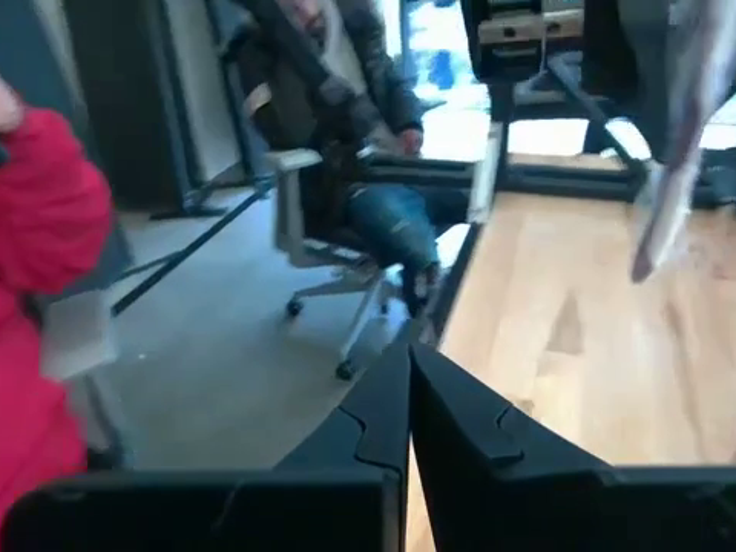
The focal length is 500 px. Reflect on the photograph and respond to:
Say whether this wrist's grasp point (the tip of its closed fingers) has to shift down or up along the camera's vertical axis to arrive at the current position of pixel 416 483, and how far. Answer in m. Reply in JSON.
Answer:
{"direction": "down", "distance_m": 0.136}

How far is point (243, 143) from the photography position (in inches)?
118.68

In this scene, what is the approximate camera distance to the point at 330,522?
35mm

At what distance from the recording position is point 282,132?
121.0cm

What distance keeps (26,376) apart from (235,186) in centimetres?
254.3

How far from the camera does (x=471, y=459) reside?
0.062 metres

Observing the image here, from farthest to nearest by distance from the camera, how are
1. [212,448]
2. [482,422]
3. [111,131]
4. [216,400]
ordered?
1. [111,131]
2. [216,400]
3. [212,448]
4. [482,422]

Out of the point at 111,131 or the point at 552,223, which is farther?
the point at 111,131

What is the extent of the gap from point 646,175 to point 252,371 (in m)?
1.327

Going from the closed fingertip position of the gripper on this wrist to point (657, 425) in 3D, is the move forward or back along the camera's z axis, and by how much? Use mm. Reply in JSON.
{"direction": "forward", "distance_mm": 289}

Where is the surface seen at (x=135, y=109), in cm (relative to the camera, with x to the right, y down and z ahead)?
(-117.0, -83.8, 247.4)

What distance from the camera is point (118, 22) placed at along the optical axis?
2.253m

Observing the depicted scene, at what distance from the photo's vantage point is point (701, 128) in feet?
0.547

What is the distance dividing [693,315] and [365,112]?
1.898ft

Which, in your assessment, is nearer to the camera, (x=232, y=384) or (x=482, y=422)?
(x=482, y=422)

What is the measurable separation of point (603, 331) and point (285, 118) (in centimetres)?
92.9

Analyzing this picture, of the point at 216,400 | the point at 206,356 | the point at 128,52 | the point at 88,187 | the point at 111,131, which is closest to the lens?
the point at 88,187

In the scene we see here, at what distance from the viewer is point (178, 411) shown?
1.536 metres

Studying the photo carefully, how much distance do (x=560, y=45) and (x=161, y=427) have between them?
5.093ft

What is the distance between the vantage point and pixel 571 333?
1.635ft

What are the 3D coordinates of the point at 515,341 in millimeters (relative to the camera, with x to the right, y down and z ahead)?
(148, 65, 496)

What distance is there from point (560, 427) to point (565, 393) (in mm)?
39

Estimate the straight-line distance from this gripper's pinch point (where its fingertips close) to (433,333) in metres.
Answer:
0.360

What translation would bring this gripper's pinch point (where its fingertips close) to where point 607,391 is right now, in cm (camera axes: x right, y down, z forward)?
(20.0, 8.3, 32.3)

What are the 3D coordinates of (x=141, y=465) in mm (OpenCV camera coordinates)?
(-631, 529, 1373)

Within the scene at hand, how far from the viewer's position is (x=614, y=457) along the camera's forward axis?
0.377 m

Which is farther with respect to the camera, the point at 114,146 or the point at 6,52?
the point at 114,146
